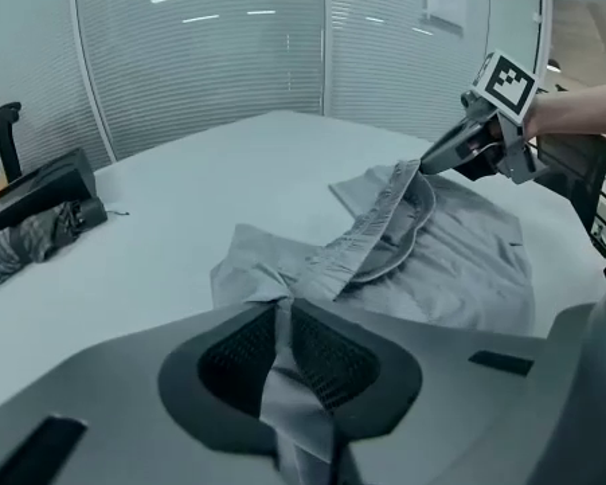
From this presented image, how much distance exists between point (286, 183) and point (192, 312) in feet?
0.73

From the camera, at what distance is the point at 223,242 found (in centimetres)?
21.6

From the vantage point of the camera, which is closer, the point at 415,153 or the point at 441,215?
the point at 441,215

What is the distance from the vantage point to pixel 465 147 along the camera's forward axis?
0.673 ft

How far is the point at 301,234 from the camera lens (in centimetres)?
22.9

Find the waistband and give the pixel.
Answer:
(386, 221)

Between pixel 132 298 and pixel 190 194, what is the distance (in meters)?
0.18

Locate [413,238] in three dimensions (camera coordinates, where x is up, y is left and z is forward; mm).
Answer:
(1, -116, 206)

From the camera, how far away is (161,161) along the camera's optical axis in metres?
0.36

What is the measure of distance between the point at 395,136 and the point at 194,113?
0.80m

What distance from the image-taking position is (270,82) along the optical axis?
67.3 centimetres

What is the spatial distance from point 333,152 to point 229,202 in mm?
244

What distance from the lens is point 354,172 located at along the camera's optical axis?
32.9 centimetres

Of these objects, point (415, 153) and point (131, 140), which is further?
point (131, 140)

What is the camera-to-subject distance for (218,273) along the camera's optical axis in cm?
18.4

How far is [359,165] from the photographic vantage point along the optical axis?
1.143 feet

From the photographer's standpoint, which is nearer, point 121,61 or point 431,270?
point 431,270

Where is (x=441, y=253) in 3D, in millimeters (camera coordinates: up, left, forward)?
(-16, -148, 203)
